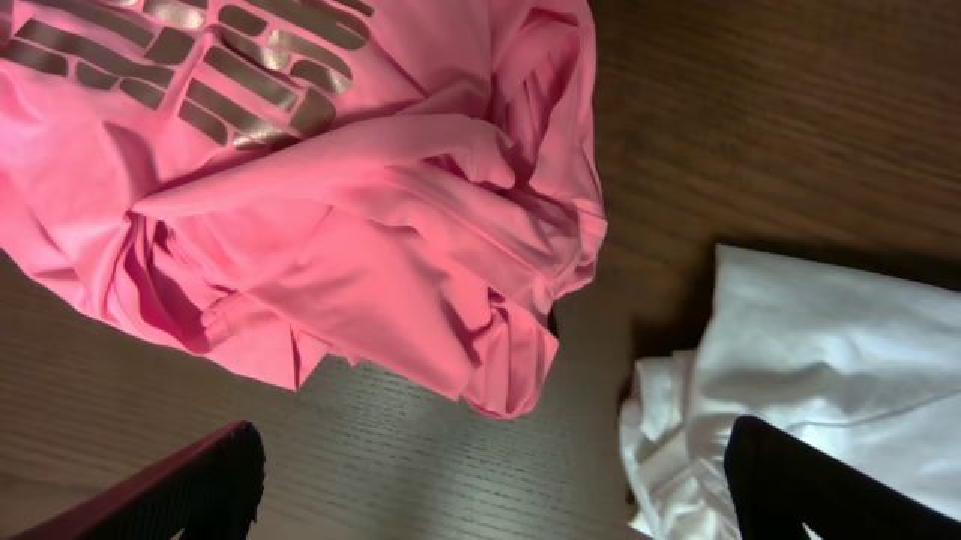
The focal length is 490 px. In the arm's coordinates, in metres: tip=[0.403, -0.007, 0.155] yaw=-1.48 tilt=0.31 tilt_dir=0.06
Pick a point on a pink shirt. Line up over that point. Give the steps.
Pink shirt: pixel (302, 189)
Where the gripper would land: (478, 301)
Offset right in the picture ~ -0.077 m
Offset up in the picture ~ 0.050 m
Picture right, in the arm's axes = (cos(yaw), sin(yaw)) = (cos(-1.48), sin(-1.48)) = (0.091, -0.996)
Picture up, in the arm's axes = (-sin(yaw), cos(yaw)) = (0.996, 0.091)
Move = offset right * picture right + offset up * picture up = -0.077 * (0.091, -0.996) + 0.050 * (0.996, 0.091) = (0.043, 0.081) m
New position = tip + move = (0.403, -0.007) + (0.043, 0.081) = (0.446, 0.074) m
Distance to move = sqrt(0.043**2 + 0.081**2) = 0.092 m
Lined up to begin with (within 0.02 m)? 0.092 >= 0.02, so no
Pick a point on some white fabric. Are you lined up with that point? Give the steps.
White fabric: pixel (826, 357)
Where the gripper would land: (478, 301)
Offset right in the picture ~ 0.173 m
Offset up in the picture ~ -0.028 m
Picture right, in the arm's axes = (cos(yaw), sin(yaw)) = (cos(-1.48), sin(-1.48)) = (0.091, -0.996)
Picture up, in the arm's axes = (-sin(yaw), cos(yaw)) = (0.996, 0.091)
Move = offset right * picture right + offset up * picture up = 0.173 * (0.091, -0.996) + (-0.028) * (0.996, 0.091) = (-0.012, -0.175) m
New position = tip + move = (0.403, -0.007) + (-0.012, -0.175) = (0.391, -0.182) m
Distance to move = sqrt((-0.012)**2 + (-0.175)**2) = 0.175 m
Lined up (within 0.02 m)? 0.175 >= 0.02, so no
